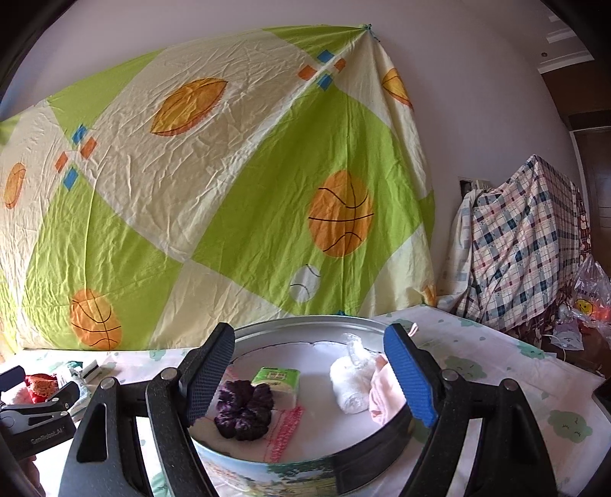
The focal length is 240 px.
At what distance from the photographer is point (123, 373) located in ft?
0.947

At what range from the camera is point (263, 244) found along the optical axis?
1.377ft

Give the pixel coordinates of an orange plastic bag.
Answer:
(588,301)

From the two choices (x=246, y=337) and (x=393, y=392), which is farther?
(x=246, y=337)

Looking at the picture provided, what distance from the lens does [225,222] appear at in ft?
1.257

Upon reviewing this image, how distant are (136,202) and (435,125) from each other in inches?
28.31

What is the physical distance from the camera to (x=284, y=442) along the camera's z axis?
167mm

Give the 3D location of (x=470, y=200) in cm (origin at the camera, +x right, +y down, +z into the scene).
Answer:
(41.0, -15.9, 47.4)

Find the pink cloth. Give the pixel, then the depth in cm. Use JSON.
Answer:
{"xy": [382, 398], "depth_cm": 19.0}

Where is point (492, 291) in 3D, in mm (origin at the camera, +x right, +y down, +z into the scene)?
(452, 68, 443)

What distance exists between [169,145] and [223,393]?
0.393 meters

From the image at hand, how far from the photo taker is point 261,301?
0.430 m

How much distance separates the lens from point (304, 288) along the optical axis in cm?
43.9

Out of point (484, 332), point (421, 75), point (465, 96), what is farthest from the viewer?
point (465, 96)

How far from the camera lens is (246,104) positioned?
0.353 m

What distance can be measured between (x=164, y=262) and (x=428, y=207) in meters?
0.539

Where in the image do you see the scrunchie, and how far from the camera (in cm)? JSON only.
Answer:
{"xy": [244, 411], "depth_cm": 17.0}

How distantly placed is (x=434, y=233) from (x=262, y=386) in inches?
20.06

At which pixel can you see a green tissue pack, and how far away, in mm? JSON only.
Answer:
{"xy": [276, 378], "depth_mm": 238}

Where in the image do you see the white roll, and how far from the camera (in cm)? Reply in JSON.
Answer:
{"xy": [351, 378], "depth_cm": 23.1}

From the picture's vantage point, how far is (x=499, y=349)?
0.250 metres
